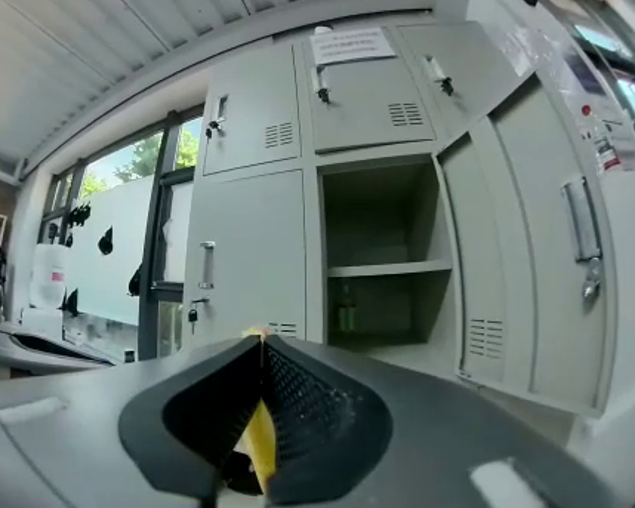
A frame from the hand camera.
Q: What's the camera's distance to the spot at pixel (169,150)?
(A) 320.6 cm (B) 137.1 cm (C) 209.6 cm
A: (B)
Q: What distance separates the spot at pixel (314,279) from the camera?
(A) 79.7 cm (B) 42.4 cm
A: (B)
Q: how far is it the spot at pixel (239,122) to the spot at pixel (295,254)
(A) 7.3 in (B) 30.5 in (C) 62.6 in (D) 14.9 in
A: (D)
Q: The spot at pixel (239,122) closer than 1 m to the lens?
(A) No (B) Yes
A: (B)
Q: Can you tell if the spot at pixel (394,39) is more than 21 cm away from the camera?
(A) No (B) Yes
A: (B)
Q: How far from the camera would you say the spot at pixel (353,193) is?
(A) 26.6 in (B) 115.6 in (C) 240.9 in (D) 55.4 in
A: (A)
